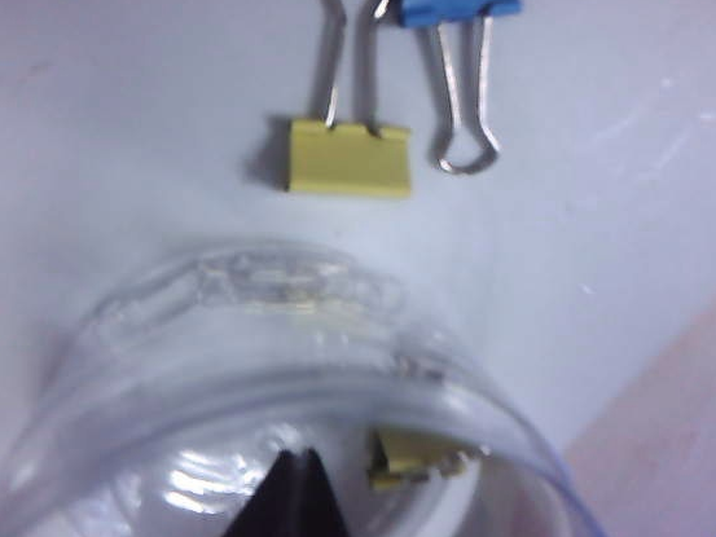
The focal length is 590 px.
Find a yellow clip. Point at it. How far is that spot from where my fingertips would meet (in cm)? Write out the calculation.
Where the fingertips would meet: pixel (301, 468), depth: about 9.5 cm
Yellow clip: pixel (341, 159), depth: about 12.1 cm
Ahead = object depth - fingertip depth = 12.1 - 9.5 = 2.6 cm
Right of the fingertips: about 0.5 cm
Down from the fingertips: about -5.3 cm
Distance = sqrt(ahead^2 + right^2 + down^2) = sqrt(2.6^2 + 0.5^2 + (-5.3)^2) = 5.9 cm
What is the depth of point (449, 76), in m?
0.13
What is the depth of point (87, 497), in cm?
13.4
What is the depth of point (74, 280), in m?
0.12
